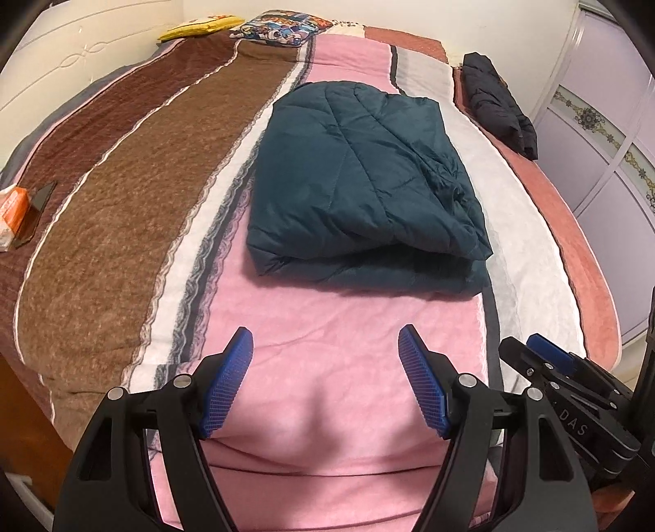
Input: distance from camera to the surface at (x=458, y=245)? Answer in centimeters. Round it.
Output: The distance from the camera to the surface at (x=458, y=245) comes out to 21 centimetres.
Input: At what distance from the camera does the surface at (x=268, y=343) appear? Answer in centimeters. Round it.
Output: The estimated depth of the surface at (x=268, y=343) from the camera is 23 centimetres.
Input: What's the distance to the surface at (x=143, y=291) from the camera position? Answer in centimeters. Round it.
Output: The surface at (x=143, y=291) lies at roughly 22 centimetres from the camera.
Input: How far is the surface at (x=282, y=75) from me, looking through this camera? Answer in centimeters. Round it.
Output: From where the picture was taken, the surface at (x=282, y=75) is about 63 centimetres away.
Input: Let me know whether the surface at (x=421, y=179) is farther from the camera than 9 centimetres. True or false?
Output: True
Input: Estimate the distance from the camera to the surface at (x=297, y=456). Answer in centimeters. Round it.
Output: The surface at (x=297, y=456) appears at a camera distance of 18 centimetres.
